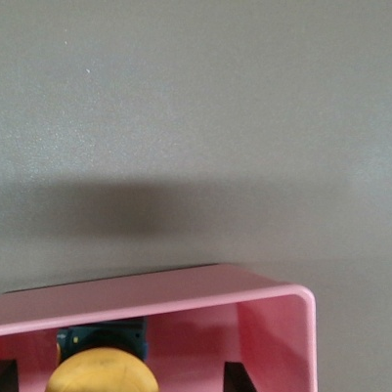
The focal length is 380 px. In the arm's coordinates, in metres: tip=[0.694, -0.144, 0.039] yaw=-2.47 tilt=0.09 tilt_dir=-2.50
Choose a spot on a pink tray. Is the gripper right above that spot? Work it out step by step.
Pink tray: at (128, 294)
Going straight down, the gripper lands at: (123, 374)
Offset right in the image ≈ 0.002 m
Offset up in the image ≈ 0.037 m
Image right, in the arm's axes = (cos(yaw), sin(yaw)) = (cos(-2.47), sin(-2.47)) = (-0.783, -0.622)
Image up, in the arm's axes = (-sin(yaw), cos(yaw)) = (0.622, -0.783)
Move = offset right · image right + offset up · image up = 0.002 · (-0.783, -0.622) + 0.037 · (0.622, -0.783) = (0.021, -0.030) m
New position = tip + move = (0.694, -0.144) + (0.021, -0.030) = (0.715, -0.174) m
Length of the move = √(0.021² + (-0.030)²) = 0.037 m
Lined up (within 0.02 m)? 0.037 ≥ 0.02, so no
